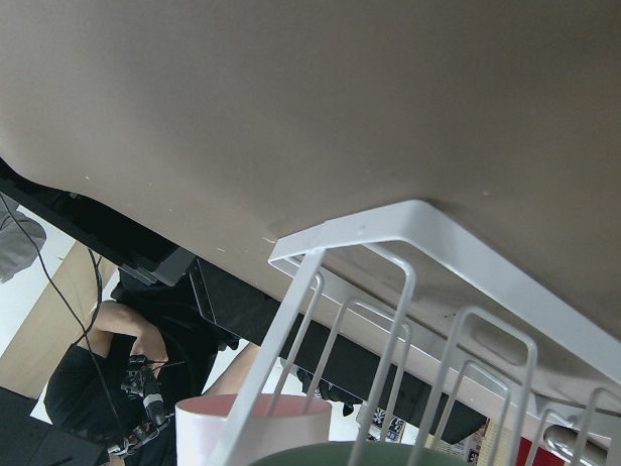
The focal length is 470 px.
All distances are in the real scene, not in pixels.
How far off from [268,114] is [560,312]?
11.9 centimetres

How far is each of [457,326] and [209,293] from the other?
0.305 metres

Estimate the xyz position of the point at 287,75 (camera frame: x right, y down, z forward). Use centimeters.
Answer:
(-0.6, -4.0, 12.0)

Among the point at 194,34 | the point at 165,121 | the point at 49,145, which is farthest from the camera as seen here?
the point at 49,145

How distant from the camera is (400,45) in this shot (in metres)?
0.094

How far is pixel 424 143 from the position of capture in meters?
0.120

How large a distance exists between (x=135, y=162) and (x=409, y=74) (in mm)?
186

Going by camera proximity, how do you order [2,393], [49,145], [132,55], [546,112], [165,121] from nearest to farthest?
[546,112] → [132,55] → [165,121] → [49,145] → [2,393]

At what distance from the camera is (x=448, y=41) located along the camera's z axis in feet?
0.289

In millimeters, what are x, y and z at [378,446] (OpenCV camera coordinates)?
(26, 83, 181)

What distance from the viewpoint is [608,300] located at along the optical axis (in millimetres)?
151

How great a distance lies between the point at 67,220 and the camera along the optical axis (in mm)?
426

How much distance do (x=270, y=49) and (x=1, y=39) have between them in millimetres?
131

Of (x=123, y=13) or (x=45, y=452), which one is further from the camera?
(x=45, y=452)

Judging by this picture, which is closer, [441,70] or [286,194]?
[441,70]

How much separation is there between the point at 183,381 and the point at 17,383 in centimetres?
61.3

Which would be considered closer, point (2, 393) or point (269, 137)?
point (269, 137)

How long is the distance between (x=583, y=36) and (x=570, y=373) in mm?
217

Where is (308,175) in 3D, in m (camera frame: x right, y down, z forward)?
(-0.001, -0.021, 0.167)

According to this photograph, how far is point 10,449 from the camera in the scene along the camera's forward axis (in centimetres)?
85.6

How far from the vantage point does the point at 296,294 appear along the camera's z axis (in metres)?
0.192

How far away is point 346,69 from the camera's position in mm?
108

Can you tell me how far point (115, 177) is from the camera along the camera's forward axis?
29.4cm
